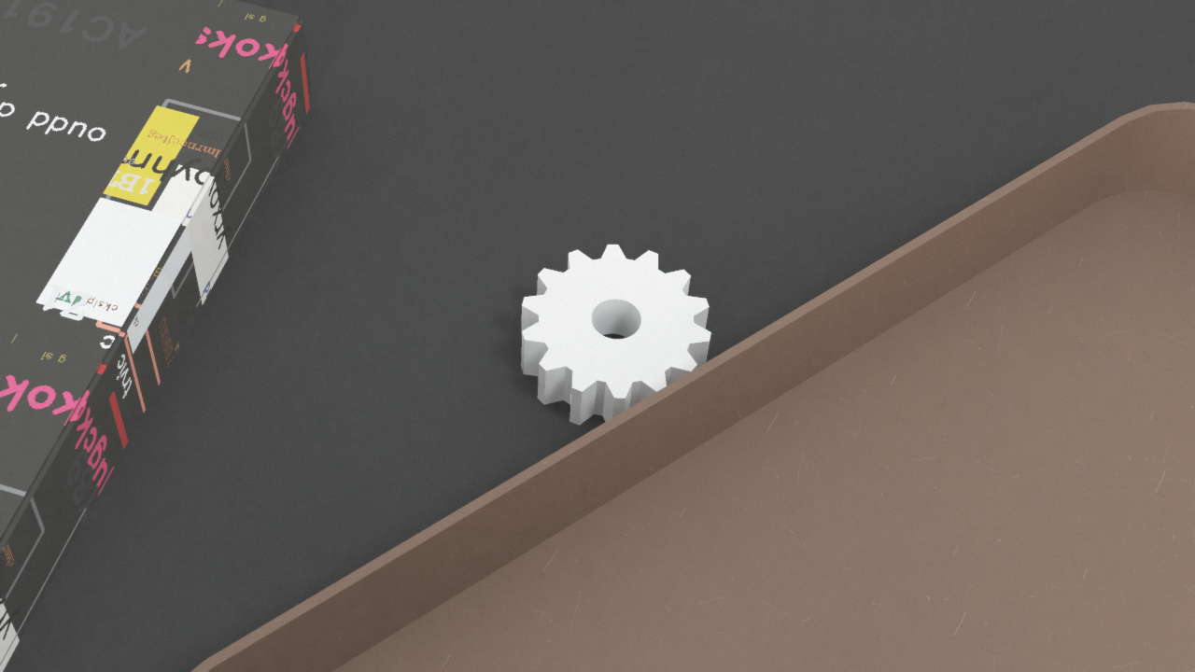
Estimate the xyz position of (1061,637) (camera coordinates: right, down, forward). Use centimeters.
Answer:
(9.2, 6.0, 36.7)

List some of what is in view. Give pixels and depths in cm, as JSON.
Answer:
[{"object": "gear", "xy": [611, 308], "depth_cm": 40.2}]

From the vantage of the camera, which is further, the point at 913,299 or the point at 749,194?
the point at 749,194

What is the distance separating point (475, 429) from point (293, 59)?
99mm

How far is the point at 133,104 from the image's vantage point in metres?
0.404

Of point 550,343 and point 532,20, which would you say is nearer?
point 550,343

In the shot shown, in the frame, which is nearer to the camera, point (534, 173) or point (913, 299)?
point (913, 299)

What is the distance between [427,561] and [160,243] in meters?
0.092

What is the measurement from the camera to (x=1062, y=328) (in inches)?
16.27

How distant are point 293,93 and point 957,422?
0.169 meters

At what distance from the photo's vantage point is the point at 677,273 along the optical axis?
404 millimetres

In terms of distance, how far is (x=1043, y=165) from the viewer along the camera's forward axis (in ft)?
1.325

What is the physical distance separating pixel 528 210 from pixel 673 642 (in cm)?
11.6

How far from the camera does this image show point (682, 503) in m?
0.381

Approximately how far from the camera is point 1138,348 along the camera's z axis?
411 mm

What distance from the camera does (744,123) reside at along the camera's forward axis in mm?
449

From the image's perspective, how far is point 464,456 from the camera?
38.9 cm

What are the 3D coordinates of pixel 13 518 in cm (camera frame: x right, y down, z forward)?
(-10.8, 3.4, 34.3)
